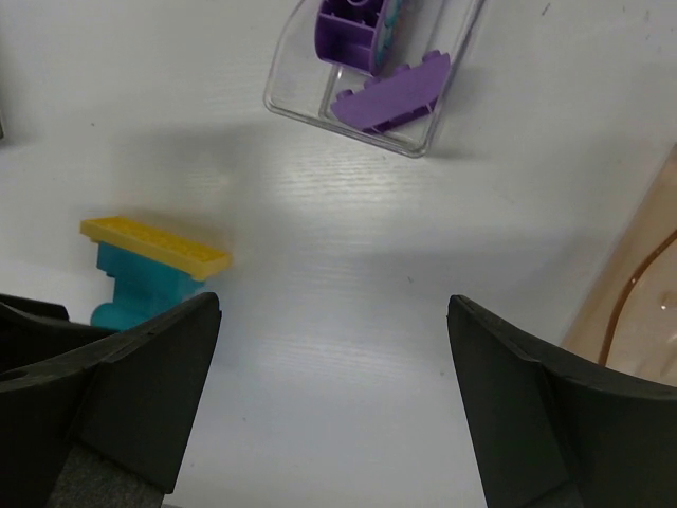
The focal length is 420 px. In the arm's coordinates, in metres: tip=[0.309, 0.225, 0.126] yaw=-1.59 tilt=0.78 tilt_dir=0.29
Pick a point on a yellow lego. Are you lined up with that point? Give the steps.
Yellow lego: pixel (188, 256)
Where the gripper would land if lowered vertically: (391, 258)
Error right in the image ≈ -0.122 m
Error up in the image ≈ 0.001 m
Image right, in the arm's axes = (cos(yaw), sin(yaw)) = (cos(-1.59), sin(-1.59)) = (-0.019, -1.000)
Image up, in the arm's axes = (-sin(yaw), cos(yaw)) = (1.000, -0.019)
Move = error right × image right + error up × image up = -0.122 × (-0.019, -1.000) + 0.001 × (1.000, -0.019) = (0.003, 0.122) m
New position = tip + move = (0.309, 0.225) + (0.003, 0.122) = (0.312, 0.347) m
Distance to move = √(0.003² + 0.122²) = 0.122 m
Lined up (within 0.02 m)? 0.122 ≥ 0.02, so no
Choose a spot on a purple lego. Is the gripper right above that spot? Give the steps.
Purple lego: pixel (394, 101)
Where the gripper would land if lowered vertically: (391, 258)
Error right in the image ≈ 0.007 m
Error up in the image ≈ 0.085 m
Image right, in the arm's axes = (cos(yaw), sin(yaw)) = (cos(-1.59), sin(-1.59)) = (-0.019, -1.000)
Image up, in the arm's axes = (-sin(yaw), cos(yaw)) = (1.000, -0.019)
Move = error right × image right + error up × image up = 0.007 × (-0.019, -1.000) + 0.085 × (1.000, -0.019) = (0.085, -0.009) m
New position = tip + move = (0.309, 0.225) + (0.085, -0.009) = (0.394, 0.216) m
Distance to move = √(0.085² + (-0.009)²) = 0.085 m
Lined up (within 0.02 m)? 0.085 ≥ 0.02, so no
